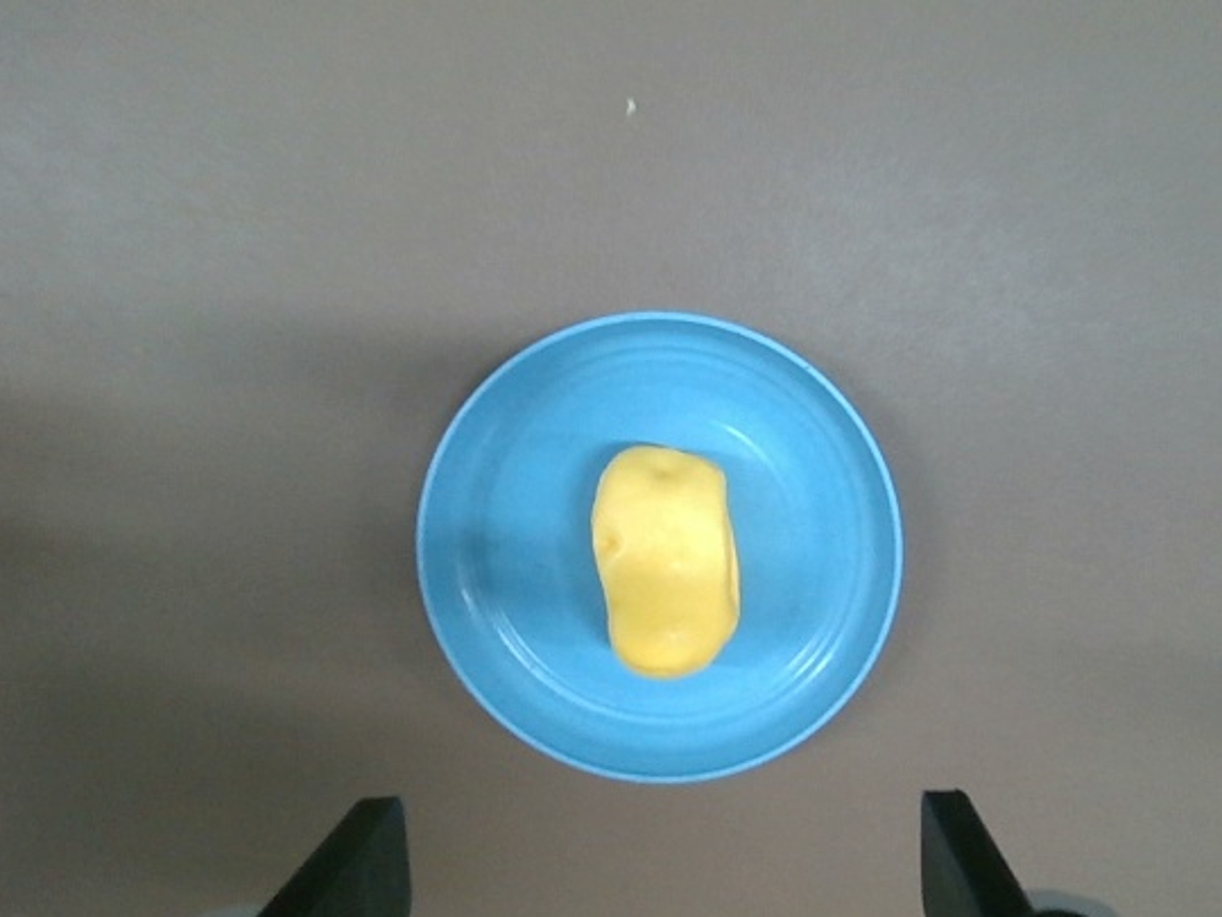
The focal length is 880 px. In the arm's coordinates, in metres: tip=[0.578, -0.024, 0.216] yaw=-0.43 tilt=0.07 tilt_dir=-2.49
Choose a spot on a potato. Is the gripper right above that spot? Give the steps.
Potato: pixel (659, 562)
Where the gripper would land: (701, 582)
Gap right in the picture: about -0.015 m
Gap up in the picture: about 0.009 m
Picture right, in the arm's axes = (cos(yaw), sin(yaw)) = (cos(-0.43), sin(-0.43)) = (0.909, -0.417)
Picture up, in the arm's axes = (-sin(yaw), cos(yaw)) = (0.417, 0.909)
Move = gap right * picture right + gap up * picture up = -0.015 * (0.909, -0.417) + 0.009 * (0.417, 0.909) = (-0.010, 0.014) m
Goal = tip + move = (0.578, -0.024) + (-0.010, 0.014) = (0.568, -0.010) m
Length of the move = sqrt((-0.010)^2 + 0.014^2) = 0.017 m
Lined up (within 0.02 m)? 0.017 < 0.02, so yes
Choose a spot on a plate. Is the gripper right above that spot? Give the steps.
Plate: pixel (512, 558)
Where the gripper would land: (701, 582)
Gap right in the picture: about -0.081 m
Gap up in the picture: about -0.002 m
Picture right, in the arm's axes = (cos(yaw), sin(yaw)) = (cos(-0.43), sin(-0.43)) = (0.909, -0.417)
Picture up, in the arm's axes = (-sin(yaw), cos(yaw)) = (0.417, 0.909)
Move = gap right * picture right + gap up * picture up = -0.081 * (0.909, -0.417) + (-0.002) * (0.417, 0.909) = (-0.074, 0.032) m
Goal = tip + move = (0.578, -0.024) + (-0.074, 0.032) = (0.504, 0.008) m
Length of the move = sqrt((-0.074)^2 + 0.032^2) = 0.081 m
Lined up (within 0.02 m)? 0.081 >= 0.02, so no
